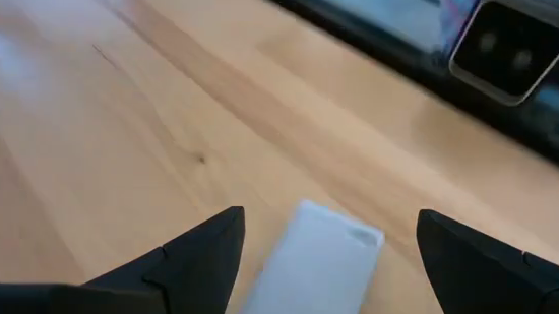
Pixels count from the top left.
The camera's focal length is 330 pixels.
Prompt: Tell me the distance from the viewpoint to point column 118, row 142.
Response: 170 mm

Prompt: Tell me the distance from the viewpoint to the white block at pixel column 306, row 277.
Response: 109 mm

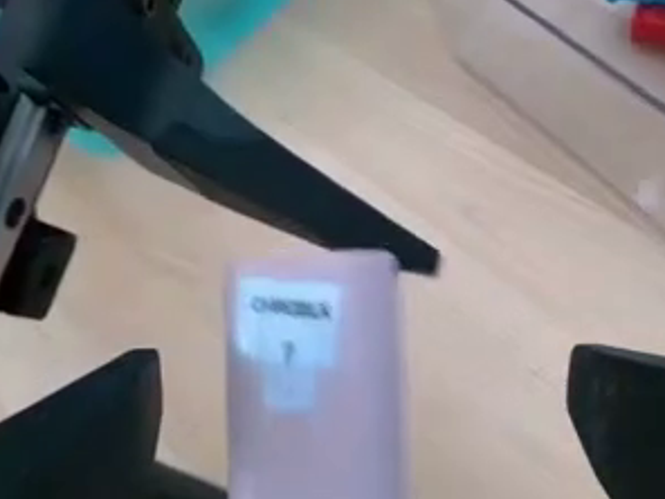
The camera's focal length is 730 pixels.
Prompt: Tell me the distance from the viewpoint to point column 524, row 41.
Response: 336 mm

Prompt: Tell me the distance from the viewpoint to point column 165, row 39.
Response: 147 mm

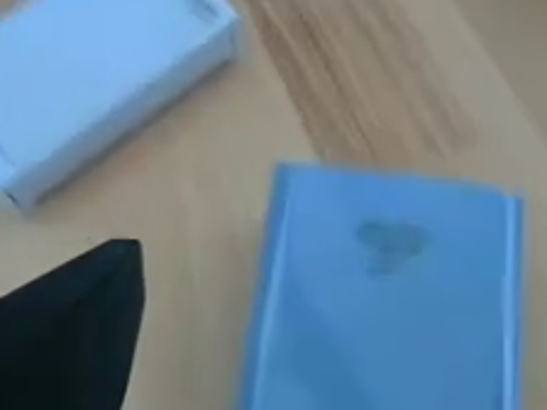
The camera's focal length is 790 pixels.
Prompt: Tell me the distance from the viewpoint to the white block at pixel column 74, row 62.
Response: 162 mm

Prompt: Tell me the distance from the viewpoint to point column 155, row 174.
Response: 171 mm

